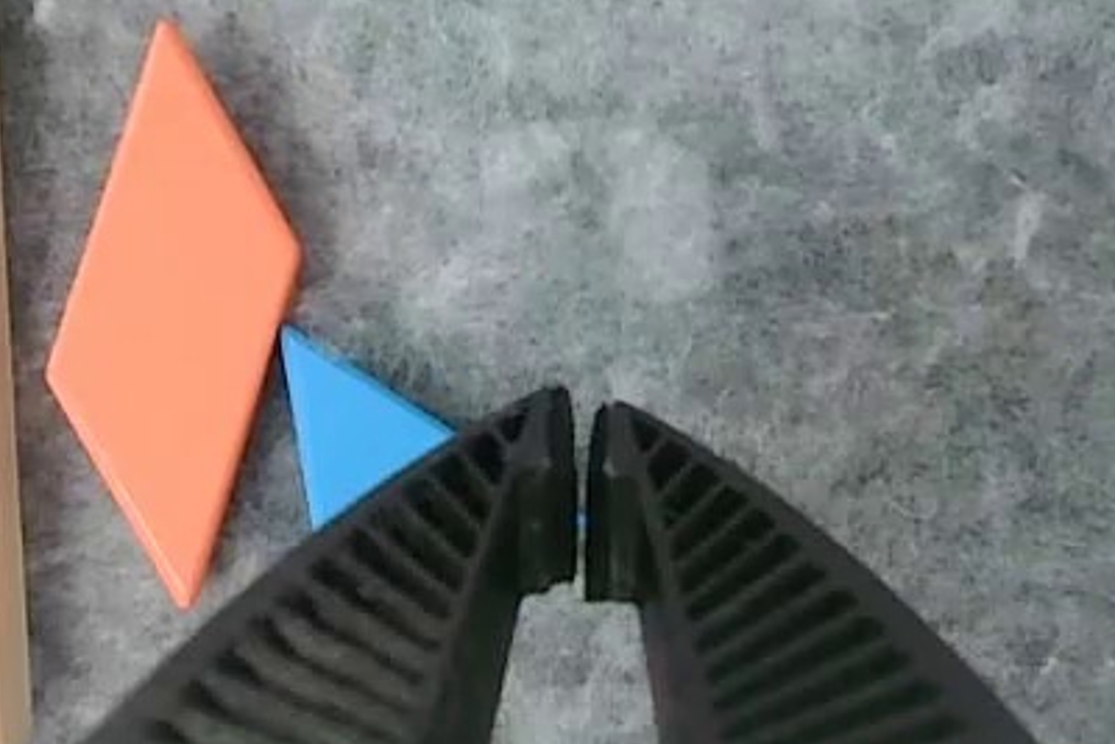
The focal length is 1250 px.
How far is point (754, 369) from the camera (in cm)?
17.4
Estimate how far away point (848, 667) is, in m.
0.094
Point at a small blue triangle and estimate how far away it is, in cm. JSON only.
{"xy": [355, 433], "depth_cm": 16.3}
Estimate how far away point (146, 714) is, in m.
0.087
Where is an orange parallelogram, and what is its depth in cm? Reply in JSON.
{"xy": [177, 302], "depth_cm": 16.2}
